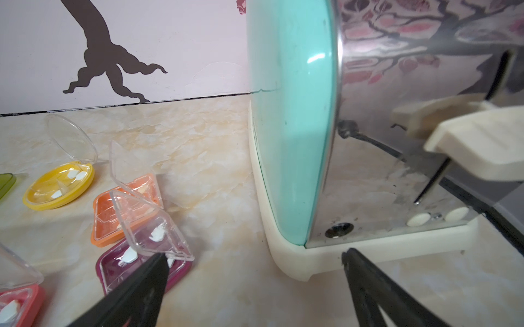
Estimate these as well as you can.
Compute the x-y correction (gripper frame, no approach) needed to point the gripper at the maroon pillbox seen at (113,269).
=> To line the gripper up with the maroon pillbox seen at (113,269) in its own frame, it should move 13.2 centimeters to the left and 7.2 centimeters down.
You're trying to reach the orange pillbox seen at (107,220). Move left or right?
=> The orange pillbox seen at (107,220)? left.
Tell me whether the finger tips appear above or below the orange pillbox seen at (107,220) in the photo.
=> In the photo, the finger tips are below the orange pillbox seen at (107,220).
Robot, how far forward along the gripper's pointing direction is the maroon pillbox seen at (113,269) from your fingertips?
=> 4.5 centimeters or so.
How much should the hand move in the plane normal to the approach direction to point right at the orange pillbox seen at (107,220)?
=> Go 16.8 centimeters to the left and 6.1 centimeters down.
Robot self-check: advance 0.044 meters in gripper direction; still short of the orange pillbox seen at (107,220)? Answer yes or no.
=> Yes
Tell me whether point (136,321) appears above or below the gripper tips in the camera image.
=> Point (136,321) appears below the gripper tips in the camera image.
